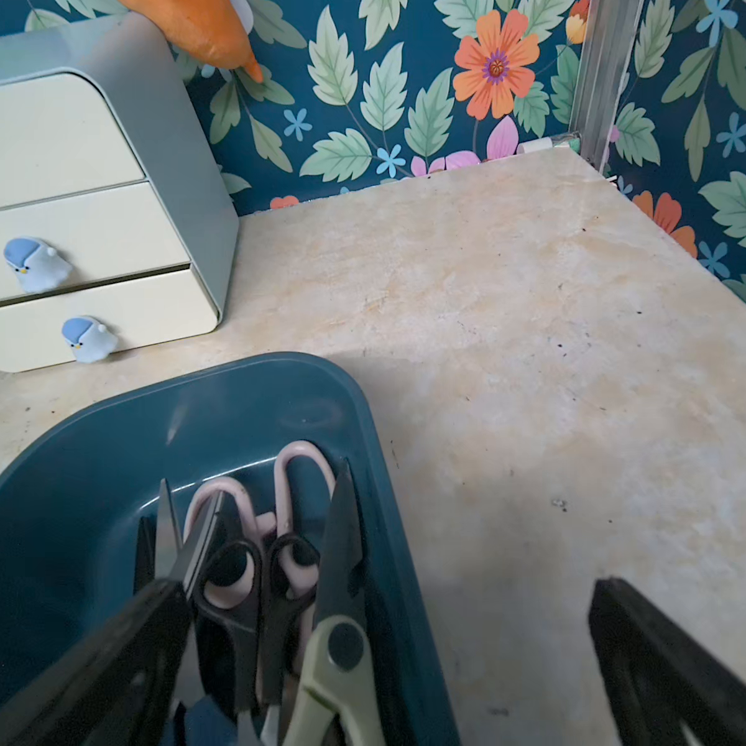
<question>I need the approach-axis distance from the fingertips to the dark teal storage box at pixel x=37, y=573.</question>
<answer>The dark teal storage box at pixel x=37, y=573: 6 cm.</answer>
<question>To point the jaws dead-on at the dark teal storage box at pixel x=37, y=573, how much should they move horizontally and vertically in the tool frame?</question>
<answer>Aligning the claw with the dark teal storage box at pixel x=37, y=573 in the gripper's own frame takes 15 cm left and 7 cm down.</answer>
